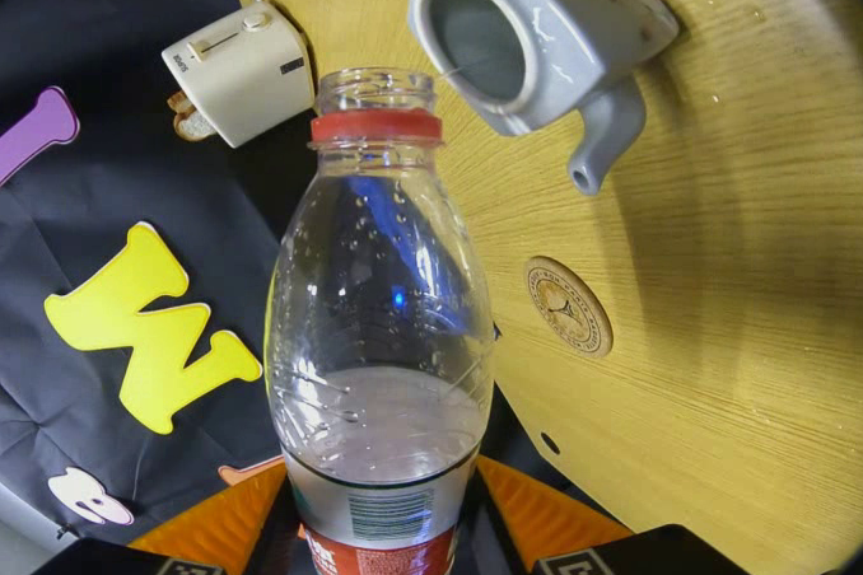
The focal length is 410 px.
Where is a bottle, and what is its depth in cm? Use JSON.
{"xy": [378, 341], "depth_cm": 8.8}
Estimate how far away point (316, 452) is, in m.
0.096
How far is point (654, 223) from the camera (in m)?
0.157
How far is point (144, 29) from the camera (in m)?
0.464
